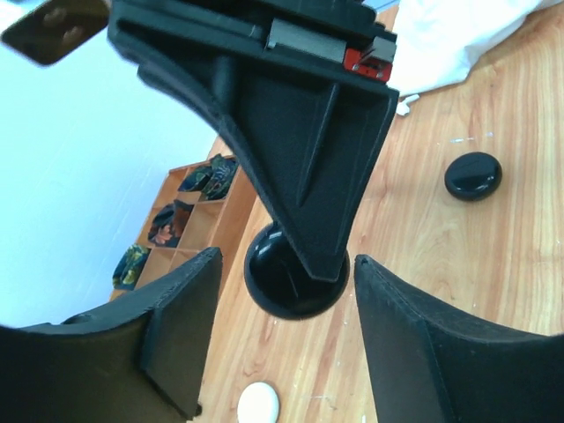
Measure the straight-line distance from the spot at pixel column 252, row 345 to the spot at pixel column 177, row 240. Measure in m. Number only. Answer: 0.227
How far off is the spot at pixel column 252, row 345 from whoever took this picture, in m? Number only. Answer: 0.419
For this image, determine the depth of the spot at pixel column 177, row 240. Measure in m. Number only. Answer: 0.557
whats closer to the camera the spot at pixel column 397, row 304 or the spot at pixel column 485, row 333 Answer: spot at pixel column 485, row 333
